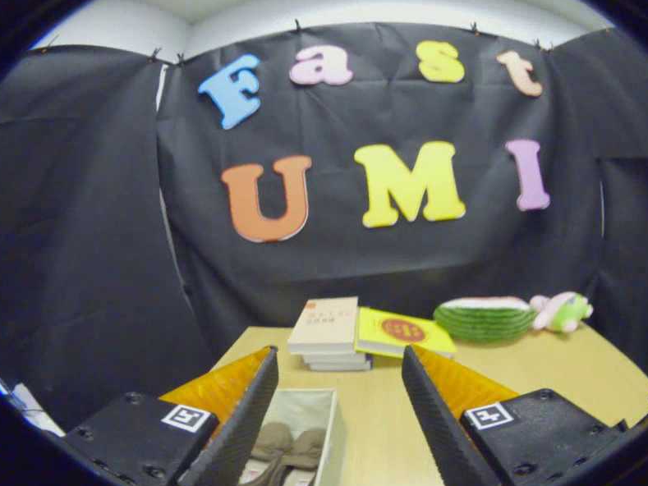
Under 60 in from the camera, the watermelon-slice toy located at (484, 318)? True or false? True.
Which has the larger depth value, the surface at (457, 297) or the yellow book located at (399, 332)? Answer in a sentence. My answer is the surface at (457, 297).
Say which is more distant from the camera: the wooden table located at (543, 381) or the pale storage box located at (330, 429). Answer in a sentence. The wooden table is further.
